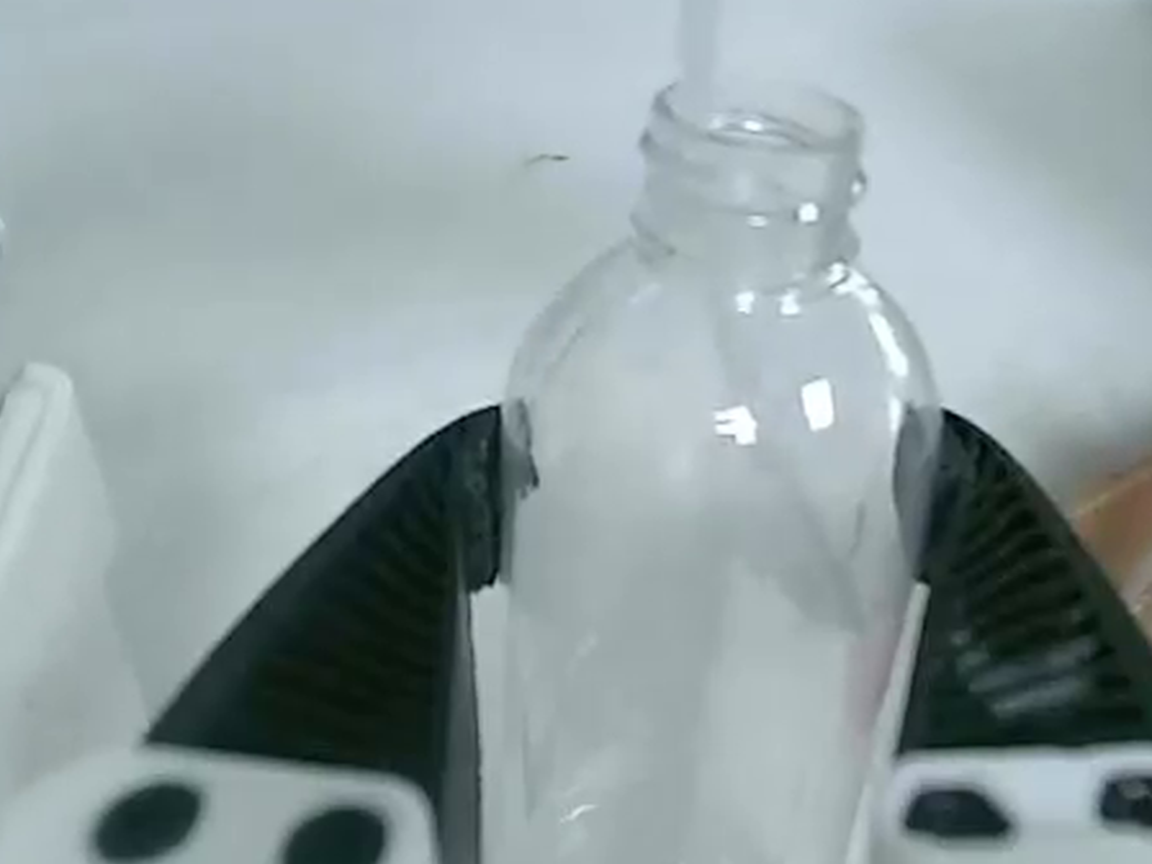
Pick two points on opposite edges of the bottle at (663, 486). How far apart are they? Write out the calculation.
True span ≈ 4.8 cm
Edges: (511, 483), (930, 492)
Span in the image = √((930 − 511)² + (492 − 483)²) = 419 px
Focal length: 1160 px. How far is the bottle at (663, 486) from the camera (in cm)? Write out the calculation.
Distance from the camera = focal length × true span / span in the image = 1160 × 4.8 / 419 = 13.3 cm
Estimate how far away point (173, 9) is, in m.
0.437
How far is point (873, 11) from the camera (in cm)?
51.4
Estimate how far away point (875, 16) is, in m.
0.510
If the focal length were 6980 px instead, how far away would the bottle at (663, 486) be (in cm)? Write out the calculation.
Distance from the camera = focal length × true span / span in the image = 6980 × 4.8 / 419 = 80.0 cm
